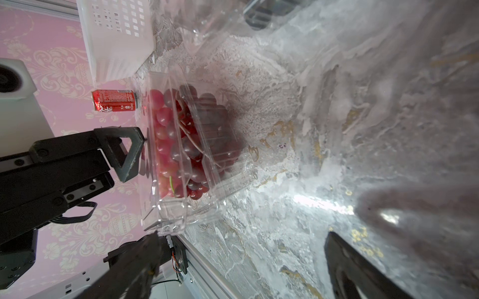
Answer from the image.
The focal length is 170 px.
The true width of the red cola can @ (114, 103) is 6.4 cm.
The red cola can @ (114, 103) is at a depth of 53.4 cm.
